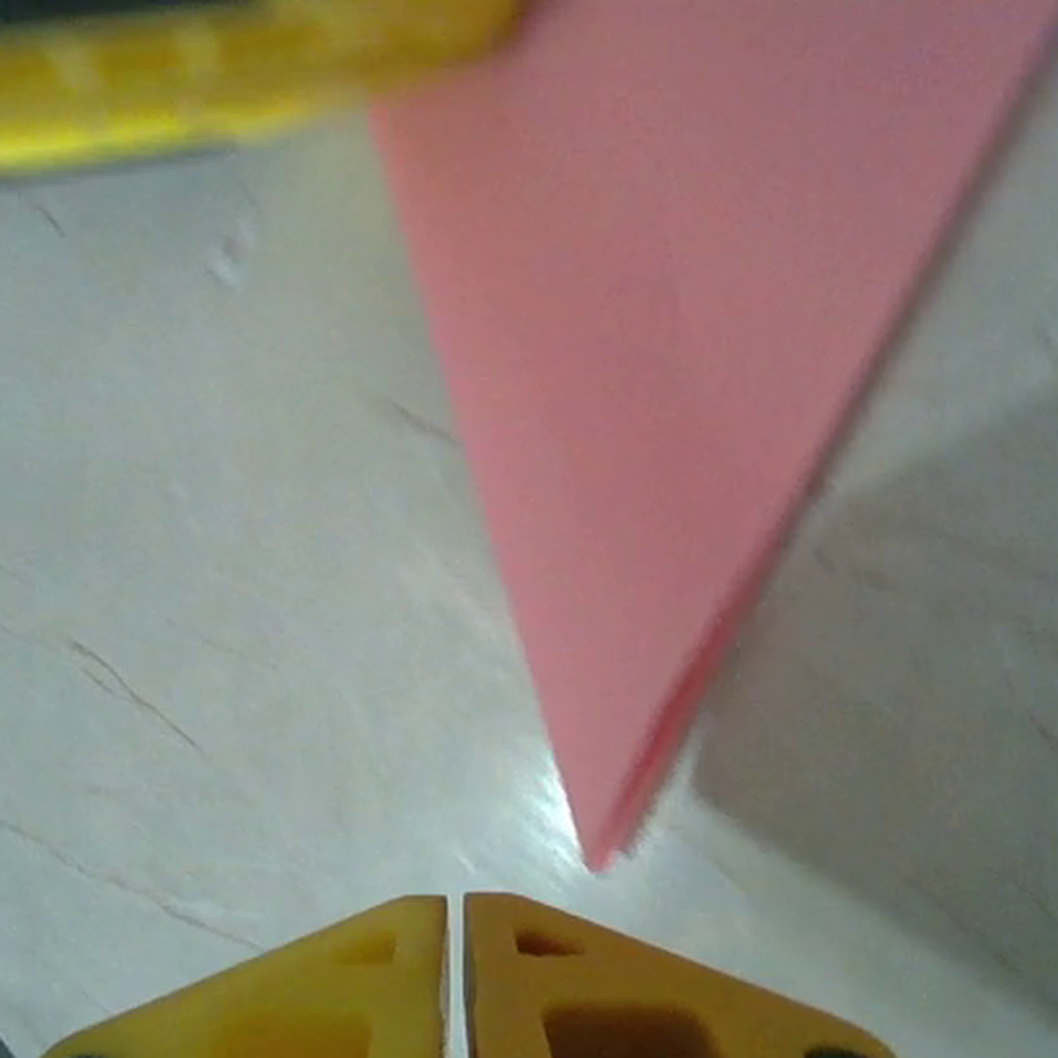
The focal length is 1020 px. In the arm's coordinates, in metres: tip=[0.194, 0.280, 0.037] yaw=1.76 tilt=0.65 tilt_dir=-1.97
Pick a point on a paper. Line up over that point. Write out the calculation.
Paper: pixel (710, 280)
Going straight down, the gripper lands at: (589, 845)
Gap right in the image ≈ 0.014 m
Gap up in the image ≈ 0.061 m
Image right, in the arm's axes = (cos(yaw), sin(yaw)) = (cos(1.76), sin(1.76)) = (-0.188, 0.982)
Image up, in the arm's axes = (-sin(yaw), cos(yaw)) = (-0.982, -0.188)
Move = gap right × image right + gap up × image up = 0.014 × (-0.188, 0.982) + 0.061 × (-0.982, -0.188) = (-0.063, 0.002) m
Goal = tip + move = (0.194, 0.280) + (-0.063, 0.002) = (0.131, 0.282) m
Distance to move = √((-0.063)² + 0.002²) = 0.063 m
Lined up already (within 0.02 m)? 0.063 ≥ 0.02, so no
